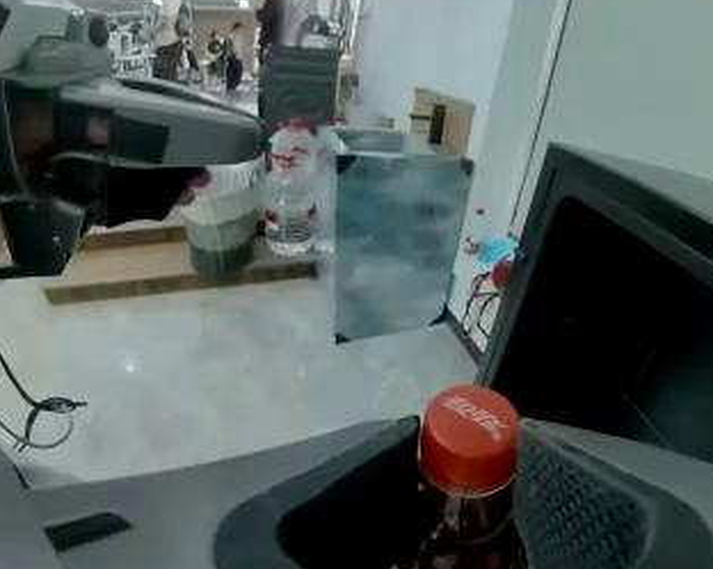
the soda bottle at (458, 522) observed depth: 10.4 cm
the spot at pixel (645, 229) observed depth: 16.2 cm
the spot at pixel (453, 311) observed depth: 155.6 cm
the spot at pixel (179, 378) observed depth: 138.1 cm
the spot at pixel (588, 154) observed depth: 22.5 cm
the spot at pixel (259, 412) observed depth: 125.3 cm
